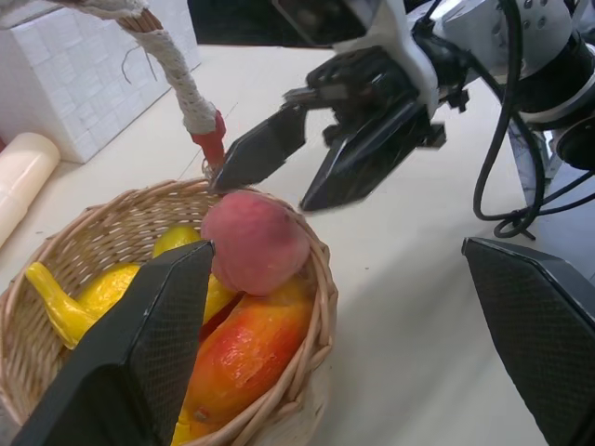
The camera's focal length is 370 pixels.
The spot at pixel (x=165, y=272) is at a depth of 7.4 centimeters.
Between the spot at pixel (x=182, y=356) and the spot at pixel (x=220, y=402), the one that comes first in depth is the spot at pixel (x=182, y=356).
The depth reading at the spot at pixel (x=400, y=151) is 16.8 centimeters.
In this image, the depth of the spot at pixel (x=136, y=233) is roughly 30.3 centimeters.
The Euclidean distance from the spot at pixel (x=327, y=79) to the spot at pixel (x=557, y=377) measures 15.9 centimeters.
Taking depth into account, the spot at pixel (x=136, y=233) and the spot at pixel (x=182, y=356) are 25.2 centimeters apart.
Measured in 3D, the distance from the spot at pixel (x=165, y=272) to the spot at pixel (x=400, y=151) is 12.7 centimeters.
